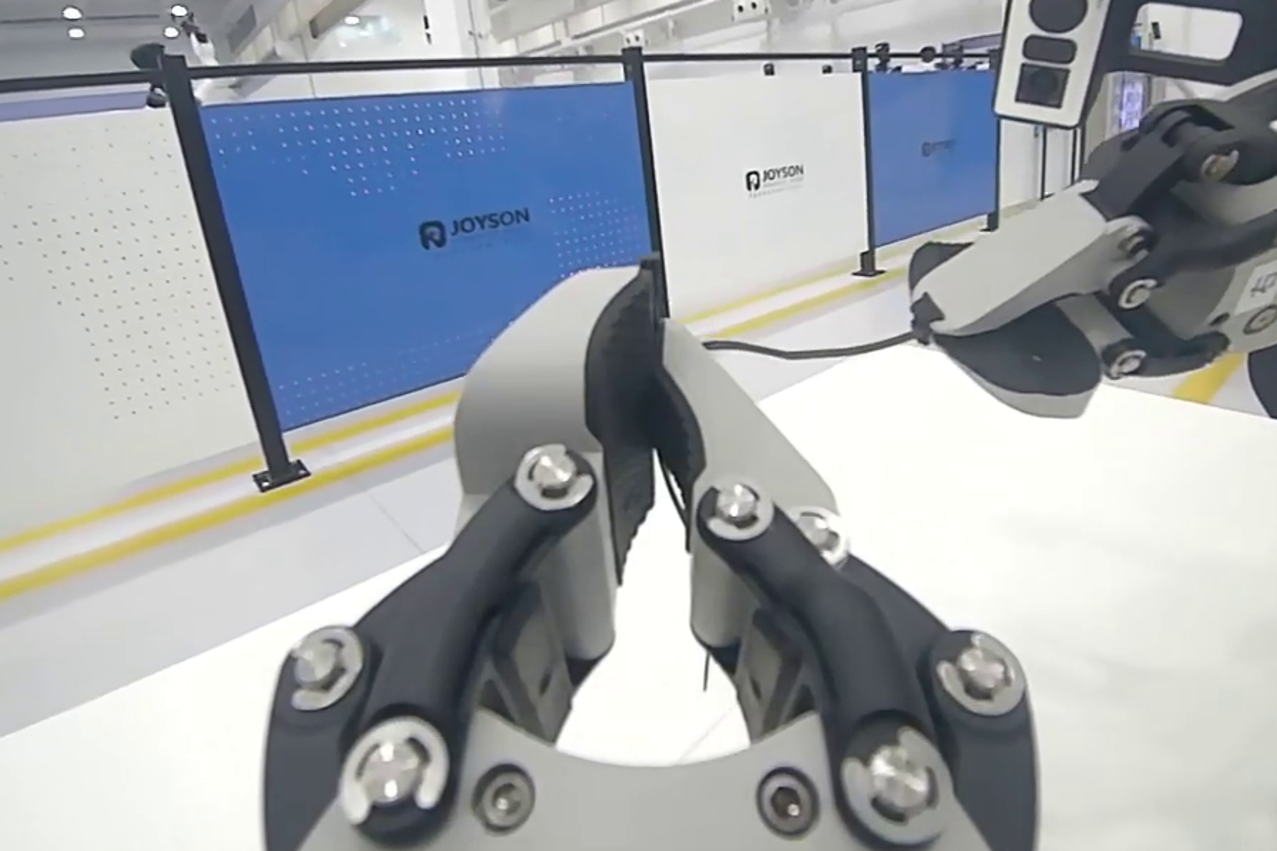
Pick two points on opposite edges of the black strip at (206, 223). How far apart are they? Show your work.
True span: about 114.1 cm
Edge pixels: (164, 80), (283, 484)
Span in the image = sqrt((283 - 164)^2 + (484 - 80)^2) = 421 px
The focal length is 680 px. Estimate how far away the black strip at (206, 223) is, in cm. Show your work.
Distance = focal length * true span / span in the image = 680 * 114.1 / 421 = 184.3 cm
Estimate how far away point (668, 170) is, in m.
2.79
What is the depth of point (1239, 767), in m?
0.25
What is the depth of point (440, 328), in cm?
228.0
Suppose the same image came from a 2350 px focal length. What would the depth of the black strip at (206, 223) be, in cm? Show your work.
Distance = focal length * true span / span in the image = 2350 * 114.1 / 421 = 636.9 cm
